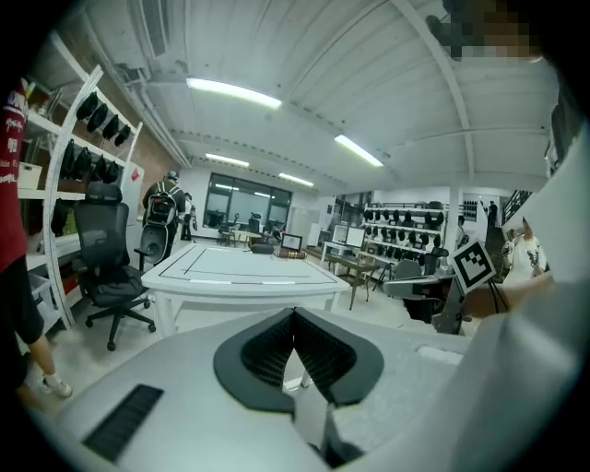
Prompt: checking depth order, the surface at <391, 163> or the surface at <204, 196> nearer the camera?
Response: surface at <391, 163>

Prompt: Need the closer of the surface at <400, 277> and the surface at <395, 160> to the camera.
Response: surface at <400, 277>

Prompt: Distance of the surface at <329, 135> from the lens, in metres? Roughly is fine. Number only.
Response: 2.4

Prompt: Depth to the surface at <289, 127>, please. Measure in metres. Roughly is fine. Number only.
Response: 2.4

Prompt: the depth at the surface at <411, 171>, in metres? Roughly is fine. Number only.
Response: 2.7

Prompt: Based on this photo, what's the distance between the surface at <289, 127> and the surface at <204, 196>, in metres? Roughly is fine. Number only.
Response: 3.8

Prompt: Can you estimate how far the surface at <411, 171> is from the surface at <329, 135>, in metres? Roughly is fine. Number only.
Response: 2.3

